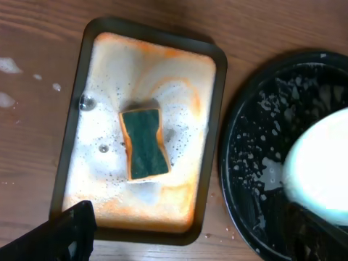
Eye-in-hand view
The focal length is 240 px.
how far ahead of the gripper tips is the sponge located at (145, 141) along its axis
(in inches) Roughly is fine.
Approximately 8 inches
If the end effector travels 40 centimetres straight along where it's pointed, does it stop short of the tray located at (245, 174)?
No
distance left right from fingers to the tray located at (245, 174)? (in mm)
Right: 88 millimetres
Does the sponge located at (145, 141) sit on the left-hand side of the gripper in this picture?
Yes
